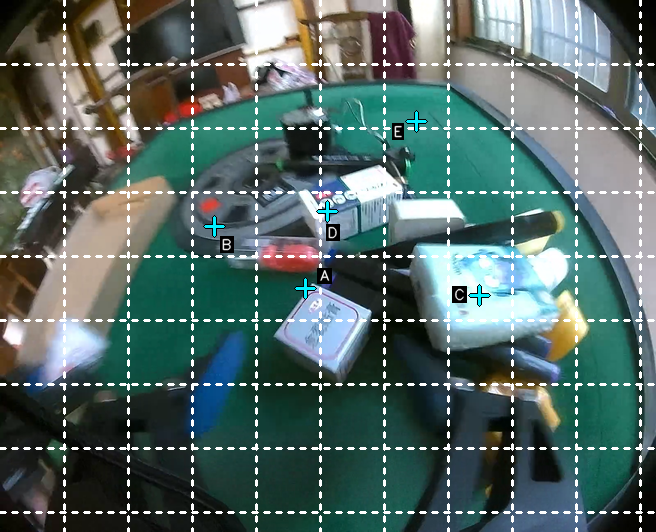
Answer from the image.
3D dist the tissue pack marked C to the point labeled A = 5 in
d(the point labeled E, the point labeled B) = 13 in
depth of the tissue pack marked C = 4 in
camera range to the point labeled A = 7 in
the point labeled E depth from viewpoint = 12 in
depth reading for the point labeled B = 9 in
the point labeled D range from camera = 7 in
